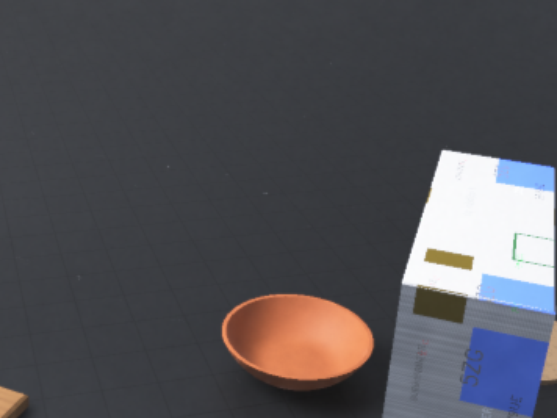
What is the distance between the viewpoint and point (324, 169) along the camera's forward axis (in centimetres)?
103.4

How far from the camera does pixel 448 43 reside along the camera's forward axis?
5.155 feet

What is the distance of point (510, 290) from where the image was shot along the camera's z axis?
366mm

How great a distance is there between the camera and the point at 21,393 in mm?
614

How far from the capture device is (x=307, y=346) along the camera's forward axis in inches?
27.86

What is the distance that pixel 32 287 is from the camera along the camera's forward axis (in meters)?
0.760

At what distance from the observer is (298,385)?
635mm
